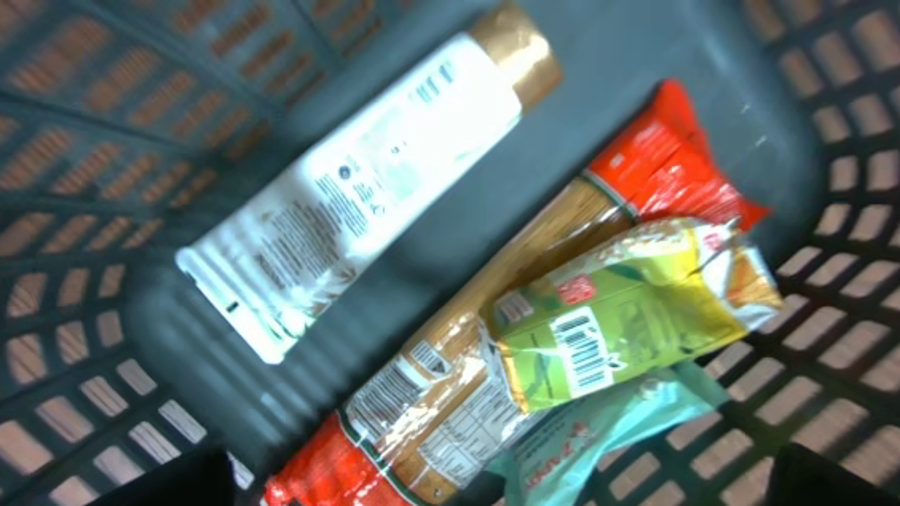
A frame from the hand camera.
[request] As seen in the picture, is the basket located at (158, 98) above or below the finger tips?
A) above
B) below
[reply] A)
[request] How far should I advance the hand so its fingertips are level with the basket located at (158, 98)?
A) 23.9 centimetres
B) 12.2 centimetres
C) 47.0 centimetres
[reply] B)
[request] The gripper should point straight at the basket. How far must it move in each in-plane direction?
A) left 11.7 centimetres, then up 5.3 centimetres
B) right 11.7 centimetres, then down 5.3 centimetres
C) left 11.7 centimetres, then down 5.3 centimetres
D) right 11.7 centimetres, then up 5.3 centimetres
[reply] A)
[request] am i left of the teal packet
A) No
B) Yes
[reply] B)
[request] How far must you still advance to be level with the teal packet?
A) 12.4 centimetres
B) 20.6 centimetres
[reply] A)
